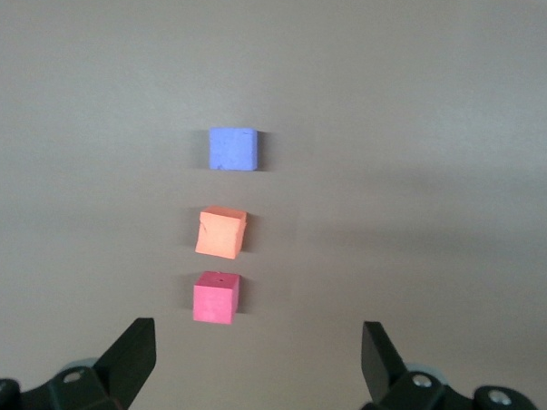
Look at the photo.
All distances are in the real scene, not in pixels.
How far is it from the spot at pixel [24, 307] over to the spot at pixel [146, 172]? roughly 0.337 metres
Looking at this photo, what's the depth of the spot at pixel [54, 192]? Looks like 0.589 metres.
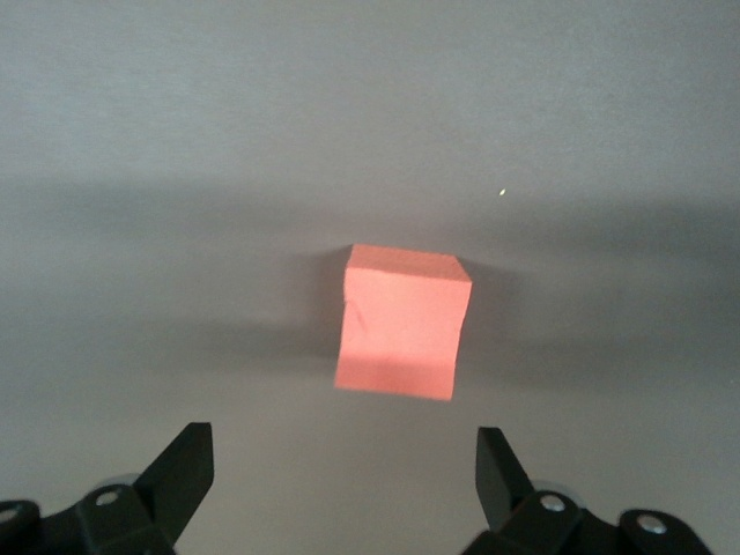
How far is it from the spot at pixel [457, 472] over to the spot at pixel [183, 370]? roughly 0.192 metres
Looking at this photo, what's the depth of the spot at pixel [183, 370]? Looks like 0.285 metres.
